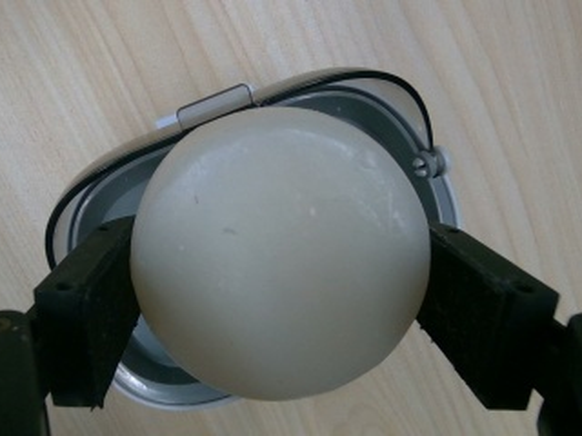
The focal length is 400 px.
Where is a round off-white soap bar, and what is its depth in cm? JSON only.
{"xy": [280, 253], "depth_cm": 7.5}
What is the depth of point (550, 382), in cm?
6.5
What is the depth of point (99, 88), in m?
0.162
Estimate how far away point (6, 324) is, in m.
0.064
